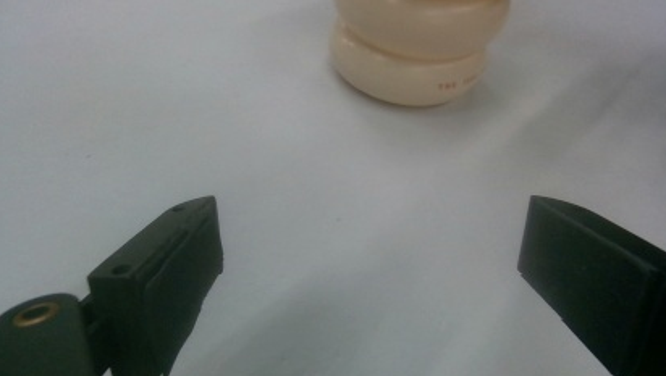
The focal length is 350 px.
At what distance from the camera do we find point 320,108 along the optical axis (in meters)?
0.209

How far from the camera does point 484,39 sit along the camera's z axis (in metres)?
0.187

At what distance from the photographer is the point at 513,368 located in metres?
0.125

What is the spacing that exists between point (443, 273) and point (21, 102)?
23.6 centimetres

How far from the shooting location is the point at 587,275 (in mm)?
72

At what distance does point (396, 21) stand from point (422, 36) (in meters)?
0.015

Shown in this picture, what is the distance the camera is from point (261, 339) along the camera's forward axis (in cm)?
12.3

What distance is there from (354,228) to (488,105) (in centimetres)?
13.5

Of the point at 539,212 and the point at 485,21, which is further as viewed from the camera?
the point at 485,21

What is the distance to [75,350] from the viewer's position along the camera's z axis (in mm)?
50

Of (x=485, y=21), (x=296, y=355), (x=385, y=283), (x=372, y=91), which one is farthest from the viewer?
(x=372, y=91)

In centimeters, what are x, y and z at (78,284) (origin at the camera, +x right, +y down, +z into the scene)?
(-9.6, 3.6, 13.0)

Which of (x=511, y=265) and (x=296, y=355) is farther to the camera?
(x=511, y=265)

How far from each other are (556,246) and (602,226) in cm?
1.0

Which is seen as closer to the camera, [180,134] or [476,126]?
[180,134]

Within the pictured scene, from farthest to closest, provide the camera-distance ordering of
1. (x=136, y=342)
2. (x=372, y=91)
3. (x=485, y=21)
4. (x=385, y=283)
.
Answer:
(x=372, y=91) → (x=485, y=21) → (x=385, y=283) → (x=136, y=342)

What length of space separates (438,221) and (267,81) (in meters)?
0.136

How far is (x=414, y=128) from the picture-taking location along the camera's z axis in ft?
0.672

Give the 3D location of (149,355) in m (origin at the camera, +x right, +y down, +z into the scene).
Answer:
(-0.032, 0.029, 0.061)

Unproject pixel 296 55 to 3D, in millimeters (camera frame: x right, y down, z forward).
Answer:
(-25, -93, 245)

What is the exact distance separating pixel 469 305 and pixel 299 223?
0.078m

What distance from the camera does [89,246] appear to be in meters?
0.140

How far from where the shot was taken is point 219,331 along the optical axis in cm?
12.4
